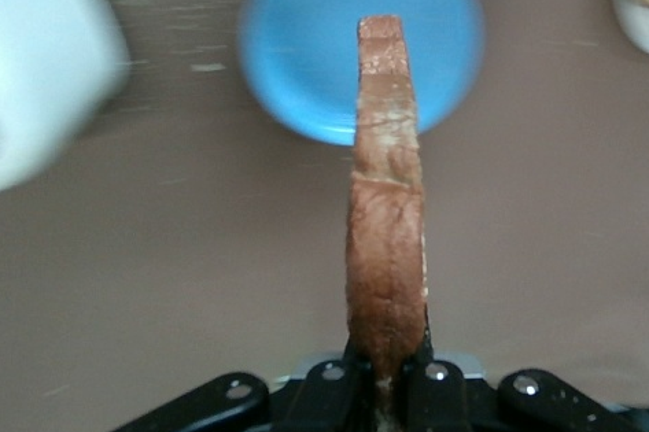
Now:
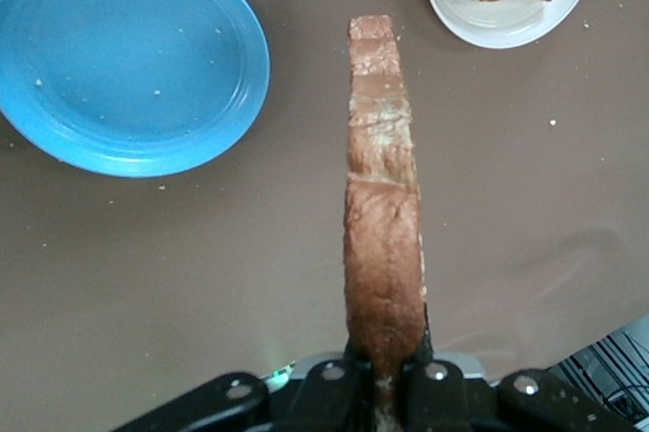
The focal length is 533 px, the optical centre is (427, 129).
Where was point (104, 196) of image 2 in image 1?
[308, 160]
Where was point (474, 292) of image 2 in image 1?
[607, 309]
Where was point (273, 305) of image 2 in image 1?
hidden
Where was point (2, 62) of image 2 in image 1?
[264, 29]
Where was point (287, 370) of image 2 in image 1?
hidden
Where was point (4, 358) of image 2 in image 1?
[202, 292]
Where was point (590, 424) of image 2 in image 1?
on the gripper
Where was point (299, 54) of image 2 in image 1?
[496, 49]
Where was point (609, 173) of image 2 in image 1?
out of view
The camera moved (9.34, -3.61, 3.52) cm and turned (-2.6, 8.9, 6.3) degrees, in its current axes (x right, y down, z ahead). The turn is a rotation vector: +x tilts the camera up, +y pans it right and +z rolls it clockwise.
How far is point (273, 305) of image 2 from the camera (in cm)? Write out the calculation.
In image 1: hidden, so can't triangulate
Depth by eye ≈ 61.2 cm
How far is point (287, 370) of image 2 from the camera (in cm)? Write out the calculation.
In image 1: hidden, so can't triangulate
Depth by eye ≈ 66.6 cm
